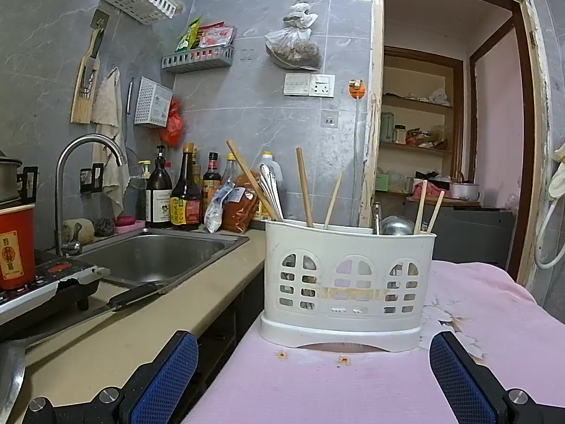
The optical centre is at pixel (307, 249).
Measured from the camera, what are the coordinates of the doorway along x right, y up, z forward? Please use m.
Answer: (1.173, 1.791, 1.697)
